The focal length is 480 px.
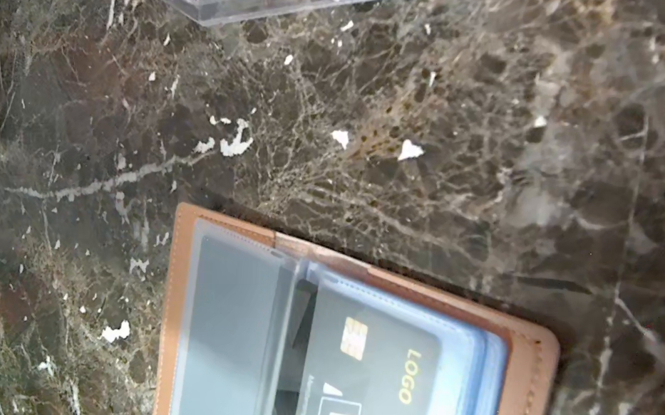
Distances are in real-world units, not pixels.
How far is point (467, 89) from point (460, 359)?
2.84 inches

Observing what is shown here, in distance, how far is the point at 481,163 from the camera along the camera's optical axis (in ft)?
0.463

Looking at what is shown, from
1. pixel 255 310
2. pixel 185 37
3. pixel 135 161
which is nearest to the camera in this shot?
pixel 255 310

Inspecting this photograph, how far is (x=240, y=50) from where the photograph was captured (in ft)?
0.675

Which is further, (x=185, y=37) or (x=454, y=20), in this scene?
(x=185, y=37)

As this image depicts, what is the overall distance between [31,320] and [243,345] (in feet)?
0.800

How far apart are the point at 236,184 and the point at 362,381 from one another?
0.095 m

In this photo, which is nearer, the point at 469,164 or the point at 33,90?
the point at 469,164

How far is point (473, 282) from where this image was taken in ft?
0.464

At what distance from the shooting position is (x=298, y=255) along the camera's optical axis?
173 millimetres

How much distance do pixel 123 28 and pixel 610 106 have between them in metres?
0.252

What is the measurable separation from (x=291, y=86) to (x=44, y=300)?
259 mm

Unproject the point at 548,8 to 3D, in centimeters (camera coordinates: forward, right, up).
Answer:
(13.1, 5.7, 5.0)

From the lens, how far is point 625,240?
0.120 m

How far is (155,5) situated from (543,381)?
0.240m

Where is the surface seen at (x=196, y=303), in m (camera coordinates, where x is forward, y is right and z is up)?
(0.207, -0.061, -0.039)

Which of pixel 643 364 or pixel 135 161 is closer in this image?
pixel 643 364

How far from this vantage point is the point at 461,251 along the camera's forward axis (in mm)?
144

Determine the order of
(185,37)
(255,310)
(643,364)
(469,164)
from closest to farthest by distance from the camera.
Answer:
(643,364)
(469,164)
(255,310)
(185,37)

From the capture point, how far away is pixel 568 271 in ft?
0.418

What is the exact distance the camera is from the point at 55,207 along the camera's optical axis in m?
0.320

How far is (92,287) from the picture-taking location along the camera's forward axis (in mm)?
284

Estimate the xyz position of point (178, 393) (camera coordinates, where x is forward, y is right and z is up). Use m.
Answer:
(0.216, -0.071, -0.079)
